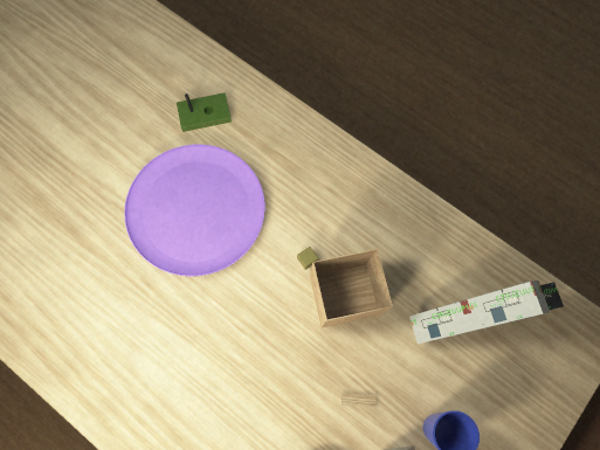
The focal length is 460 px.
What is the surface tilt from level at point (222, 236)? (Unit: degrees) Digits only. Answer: 0
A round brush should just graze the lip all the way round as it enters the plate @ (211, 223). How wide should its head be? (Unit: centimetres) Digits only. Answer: 27
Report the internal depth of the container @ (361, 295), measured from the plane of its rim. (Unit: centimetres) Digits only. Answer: 11
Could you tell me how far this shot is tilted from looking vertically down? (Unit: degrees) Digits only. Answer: 19
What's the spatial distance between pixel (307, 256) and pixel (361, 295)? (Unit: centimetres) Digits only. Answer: 13
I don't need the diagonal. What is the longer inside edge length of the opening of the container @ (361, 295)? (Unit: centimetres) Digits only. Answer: 11
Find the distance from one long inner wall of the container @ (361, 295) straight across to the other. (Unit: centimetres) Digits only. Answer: 10
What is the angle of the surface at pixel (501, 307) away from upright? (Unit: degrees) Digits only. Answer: 45
